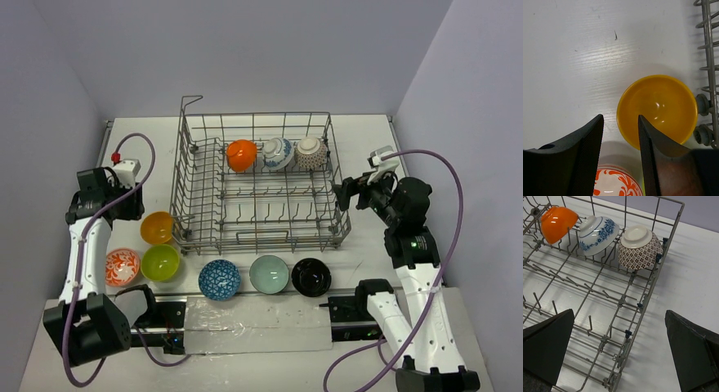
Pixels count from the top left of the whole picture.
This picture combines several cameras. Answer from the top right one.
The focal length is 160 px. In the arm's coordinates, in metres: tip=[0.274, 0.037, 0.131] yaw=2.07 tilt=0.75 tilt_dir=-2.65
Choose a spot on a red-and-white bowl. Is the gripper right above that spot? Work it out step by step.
Red-and-white bowl: pixel (617, 183)
Where the gripper would land: (622, 104)
Offset right in the picture: about -0.009 m
Offset up in the picture: about -0.144 m
Picture right, in the arm's axes = (cos(yaw), sin(yaw)) = (cos(2.07), sin(2.07)) = (-0.479, 0.878)
Picture up, in the arm's axes = (-sin(yaw), cos(yaw)) = (-0.878, -0.479)
Move = offset right * picture right + offset up * picture up = -0.009 * (-0.479, 0.878) + (-0.144) * (-0.878, -0.479) = (0.131, 0.061) m
Target = tip + move = (0.274, 0.037) + (0.131, 0.061) = (0.405, 0.098) m
Length of the move = sqrt(0.131^2 + 0.061^2) = 0.145 m
Lined up (within 0.02 m)? 0.145 >= 0.02, so no
